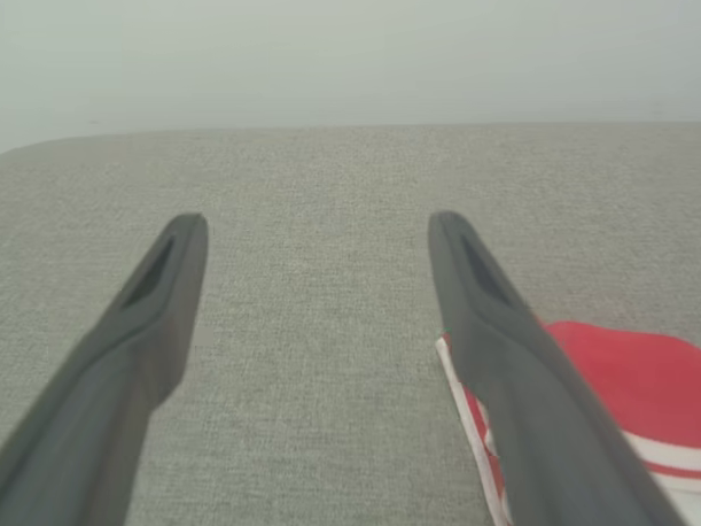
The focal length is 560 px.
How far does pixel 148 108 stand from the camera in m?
0.646

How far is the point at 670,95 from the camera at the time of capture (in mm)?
591

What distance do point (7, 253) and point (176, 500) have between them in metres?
0.214

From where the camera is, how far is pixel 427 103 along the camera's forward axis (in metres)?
0.616

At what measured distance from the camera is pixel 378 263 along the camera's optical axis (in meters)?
0.304

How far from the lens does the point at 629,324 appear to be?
0.856 ft

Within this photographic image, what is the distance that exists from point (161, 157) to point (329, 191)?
6.03 inches

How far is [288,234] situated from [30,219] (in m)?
0.185

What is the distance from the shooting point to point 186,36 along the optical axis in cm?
58.4

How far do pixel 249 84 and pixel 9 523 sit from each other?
606 millimetres

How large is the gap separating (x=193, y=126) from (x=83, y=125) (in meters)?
0.143

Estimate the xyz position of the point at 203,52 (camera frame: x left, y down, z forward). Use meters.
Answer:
(0.163, -0.234, 0.595)

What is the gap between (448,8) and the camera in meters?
0.546

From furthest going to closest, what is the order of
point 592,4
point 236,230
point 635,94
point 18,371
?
point 635,94 > point 592,4 > point 236,230 > point 18,371

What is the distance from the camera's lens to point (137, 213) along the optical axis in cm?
36.3

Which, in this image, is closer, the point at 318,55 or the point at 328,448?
the point at 328,448

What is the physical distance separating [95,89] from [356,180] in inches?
16.80

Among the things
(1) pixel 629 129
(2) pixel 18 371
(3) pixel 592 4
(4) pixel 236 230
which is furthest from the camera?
(3) pixel 592 4

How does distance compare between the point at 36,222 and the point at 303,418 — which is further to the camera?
the point at 36,222

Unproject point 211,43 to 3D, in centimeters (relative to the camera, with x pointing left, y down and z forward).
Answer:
(15.2, -24.1, 58.7)

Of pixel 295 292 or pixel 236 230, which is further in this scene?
pixel 236 230

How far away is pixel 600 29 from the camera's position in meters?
0.549

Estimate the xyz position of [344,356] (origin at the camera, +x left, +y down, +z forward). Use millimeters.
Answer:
(2, 41, 258)
